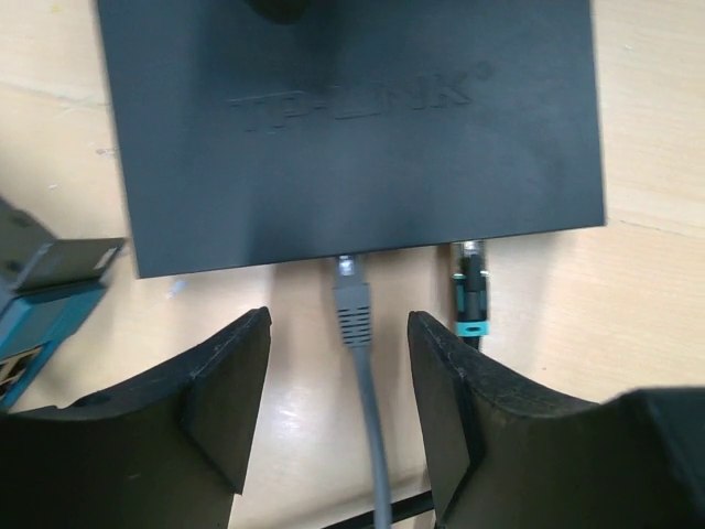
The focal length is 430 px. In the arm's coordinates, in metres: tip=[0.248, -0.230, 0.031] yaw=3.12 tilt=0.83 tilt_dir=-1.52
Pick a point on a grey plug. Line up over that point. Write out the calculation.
Grey plug: at (353, 300)
Going straight down, the gripper lands at: (339, 316)
Gap right in the image ~ 0.005 m
Gap up in the image ~ 0.005 m
Image right, in the arm's axes = (cos(yaw), sin(yaw)) = (cos(3.12), sin(3.12)) = (-1.000, 0.022)
Image up, in the arm's axes = (-sin(yaw), cos(yaw)) = (-0.022, -1.000)
Move = gap right * image right + gap up * image up = 0.005 * (-1.000, 0.022) + 0.005 * (-0.022, -1.000) = (-0.005, -0.005) m
Target = tip + move = (0.248, -0.230) + (-0.005, -0.005) = (0.243, -0.235) m
Distance to move = sqrt((-0.005)**2 + (-0.005)**2) = 0.007 m
Lined up to begin with (within 0.02 m)? 0.007 < 0.02, so yes
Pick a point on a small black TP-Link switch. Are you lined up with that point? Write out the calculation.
Small black TP-Link switch: at (353, 121)
Going straight down, the gripper lands at: (339, 316)
Gap right in the image ~ 0.007 m
Gap up in the image ~ 0.064 m
Image right, in the arm's axes = (cos(yaw), sin(yaw)) = (cos(3.12), sin(3.12)) = (-1.000, 0.022)
Image up, in the arm's axes = (-sin(yaw), cos(yaw)) = (-0.022, -1.000)
Move = gap right * image right + gap up * image up = 0.007 * (-1.000, 0.022) + 0.064 * (-0.022, -1.000) = (-0.008, -0.064) m
Target = tip + move = (0.248, -0.230) + (-0.008, -0.064) = (0.240, -0.294) m
Distance to move = sqrt((-0.008)**2 + (-0.064)**2) = 0.064 m
Lined up (within 0.02 m)? 0.064 >= 0.02, so no
